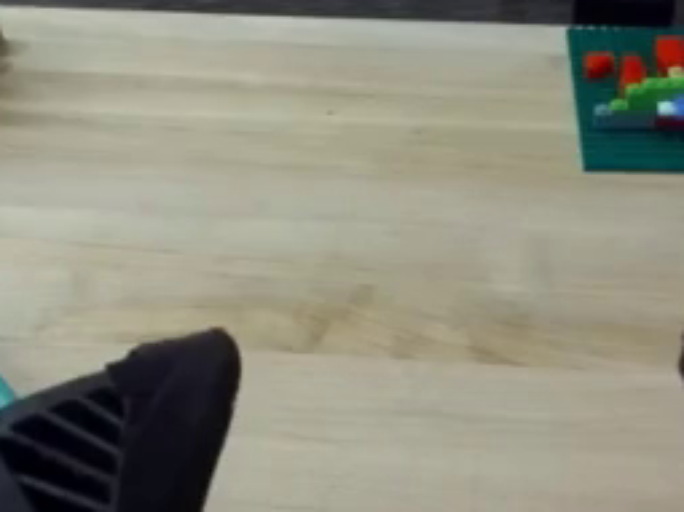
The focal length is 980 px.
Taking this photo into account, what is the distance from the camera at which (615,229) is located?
0.453 metres

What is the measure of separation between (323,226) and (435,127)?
10.4 centimetres

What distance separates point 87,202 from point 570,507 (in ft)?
0.948

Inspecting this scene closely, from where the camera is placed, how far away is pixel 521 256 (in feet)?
1.459

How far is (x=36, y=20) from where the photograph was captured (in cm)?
67.2

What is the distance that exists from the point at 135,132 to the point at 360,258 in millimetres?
172

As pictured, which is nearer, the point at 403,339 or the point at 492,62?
the point at 403,339

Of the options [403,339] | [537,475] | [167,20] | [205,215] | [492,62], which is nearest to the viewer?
[537,475]

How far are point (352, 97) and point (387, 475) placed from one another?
275 mm

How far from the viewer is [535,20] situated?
101.00 inches

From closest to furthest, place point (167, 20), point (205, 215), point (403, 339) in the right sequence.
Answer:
point (403, 339) < point (205, 215) < point (167, 20)

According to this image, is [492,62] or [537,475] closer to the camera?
[537,475]

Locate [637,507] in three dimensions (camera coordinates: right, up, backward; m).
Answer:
(0.103, -0.088, -0.332)

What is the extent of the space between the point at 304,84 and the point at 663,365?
11.42 inches

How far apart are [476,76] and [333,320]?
0.224 meters

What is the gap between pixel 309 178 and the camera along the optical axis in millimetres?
507

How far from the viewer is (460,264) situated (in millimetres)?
443

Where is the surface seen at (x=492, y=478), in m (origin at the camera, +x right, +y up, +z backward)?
(0.054, -0.080, -0.347)

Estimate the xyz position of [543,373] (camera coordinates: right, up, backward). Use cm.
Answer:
(8.1, -4.7, -38.6)

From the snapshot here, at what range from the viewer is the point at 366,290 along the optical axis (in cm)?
43.5

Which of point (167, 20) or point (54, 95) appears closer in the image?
point (54, 95)

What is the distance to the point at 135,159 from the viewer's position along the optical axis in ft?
1.746

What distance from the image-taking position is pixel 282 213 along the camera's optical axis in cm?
48.5
